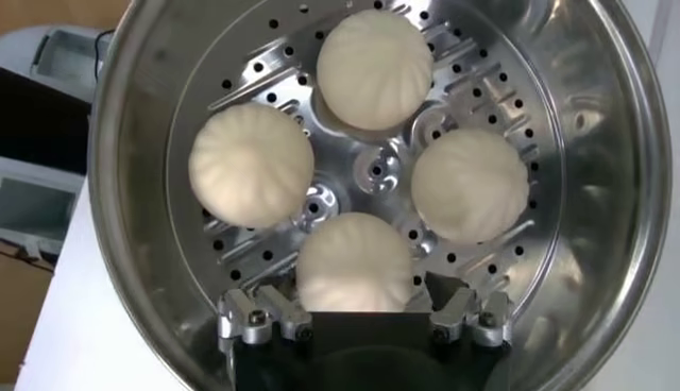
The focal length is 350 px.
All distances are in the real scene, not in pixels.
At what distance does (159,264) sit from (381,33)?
0.604ft

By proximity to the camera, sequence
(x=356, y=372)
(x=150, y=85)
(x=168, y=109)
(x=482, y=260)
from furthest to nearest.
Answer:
(x=482, y=260) → (x=168, y=109) → (x=150, y=85) → (x=356, y=372)

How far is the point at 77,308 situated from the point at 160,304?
275 mm

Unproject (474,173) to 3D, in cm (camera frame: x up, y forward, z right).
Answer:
(1.4, 20.7, 7.8)

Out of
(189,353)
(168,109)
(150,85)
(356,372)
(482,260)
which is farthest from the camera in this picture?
(482,260)

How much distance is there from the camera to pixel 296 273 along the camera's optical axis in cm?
23.5

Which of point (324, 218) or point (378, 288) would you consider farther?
point (324, 218)

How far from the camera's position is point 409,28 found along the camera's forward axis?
0.214m

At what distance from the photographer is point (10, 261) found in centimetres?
102.0

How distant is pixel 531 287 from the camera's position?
246mm

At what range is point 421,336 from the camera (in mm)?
152

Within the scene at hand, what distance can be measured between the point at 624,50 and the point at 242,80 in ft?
0.761

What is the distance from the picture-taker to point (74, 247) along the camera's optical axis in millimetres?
364

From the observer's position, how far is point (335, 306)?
0.221 m

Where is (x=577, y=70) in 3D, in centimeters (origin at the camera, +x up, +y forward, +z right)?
(8.0, 21.8, 14.8)

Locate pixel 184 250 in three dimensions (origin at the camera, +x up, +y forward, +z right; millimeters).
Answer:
(-34, 225, -104)

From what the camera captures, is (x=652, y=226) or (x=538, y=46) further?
(x=538, y=46)

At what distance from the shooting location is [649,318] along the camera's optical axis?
0.359 metres

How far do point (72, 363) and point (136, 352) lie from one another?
63 mm

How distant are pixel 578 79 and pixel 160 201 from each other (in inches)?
10.80

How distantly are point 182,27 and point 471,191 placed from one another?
194 millimetres

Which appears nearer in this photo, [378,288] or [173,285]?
[173,285]

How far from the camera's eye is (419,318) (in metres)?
0.163
